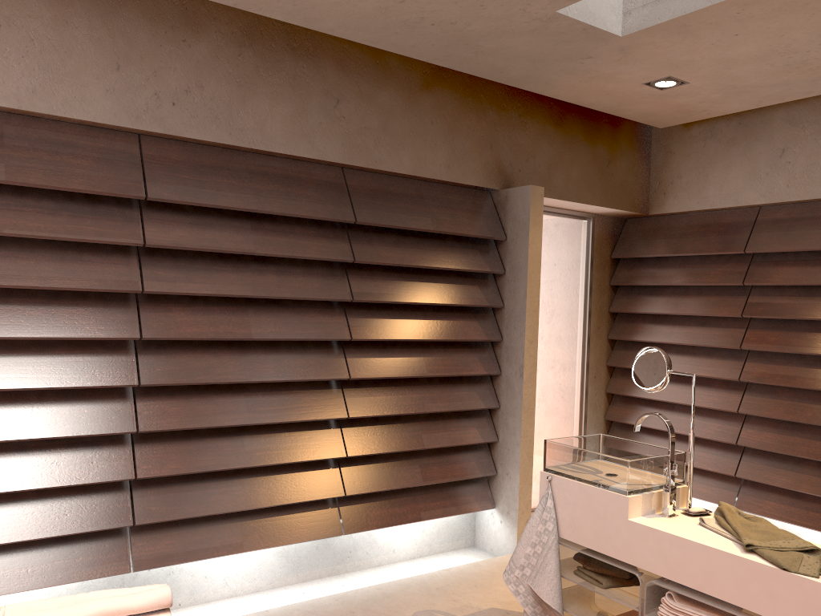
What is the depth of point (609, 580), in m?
2.681
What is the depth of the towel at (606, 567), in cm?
274.1
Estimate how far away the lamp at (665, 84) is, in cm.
361.7
